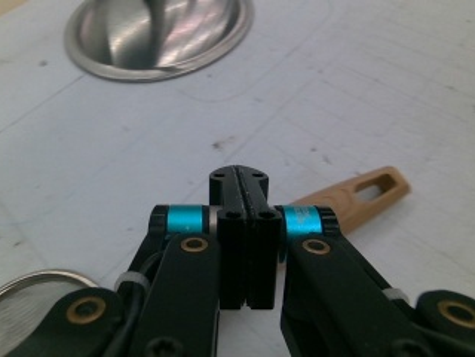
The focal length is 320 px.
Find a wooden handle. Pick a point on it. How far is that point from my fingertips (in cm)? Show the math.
Where the fingertips would meet: pixel (232, 200), depth: about 11.4 cm
Wooden handle: pixel (358, 197), depth: about 15.0 cm
Forward = object depth - fingertip depth = 15.0 - 11.4 = 3.6 cm
Right of the fingertips: about 6.2 cm
Down from the fingertips: about 0.1 cm
Total distance = sqrt(forward^2 + right^2 + down^2) = sqrt(3.6^2 + 6.2^2 + 0.1^2) = 7.2 cm
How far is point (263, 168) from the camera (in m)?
0.17
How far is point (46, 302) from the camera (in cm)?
14.3
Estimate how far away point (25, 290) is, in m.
0.15
